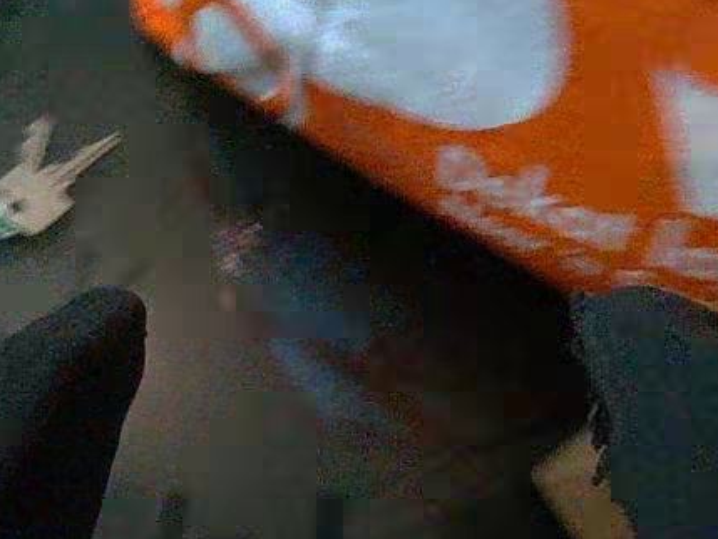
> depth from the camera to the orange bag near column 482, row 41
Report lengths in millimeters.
154
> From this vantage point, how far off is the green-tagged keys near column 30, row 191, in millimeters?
224
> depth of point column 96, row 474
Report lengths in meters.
0.080
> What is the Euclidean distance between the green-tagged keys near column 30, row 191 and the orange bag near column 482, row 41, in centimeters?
15.8
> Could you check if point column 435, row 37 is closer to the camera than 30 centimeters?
yes
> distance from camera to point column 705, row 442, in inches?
3.0
